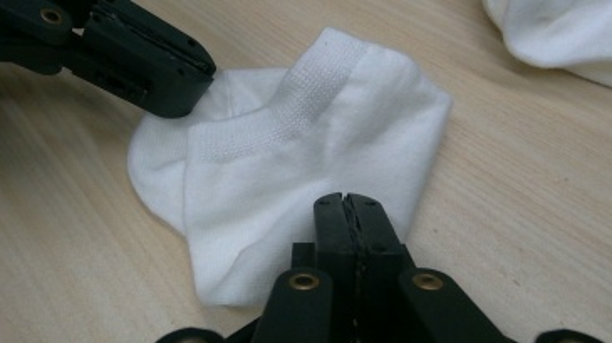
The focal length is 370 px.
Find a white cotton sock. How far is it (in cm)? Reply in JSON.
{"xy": [309, 131], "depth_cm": 11.2}
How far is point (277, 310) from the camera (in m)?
0.062
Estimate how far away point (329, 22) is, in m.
0.162
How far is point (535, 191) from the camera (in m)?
0.120
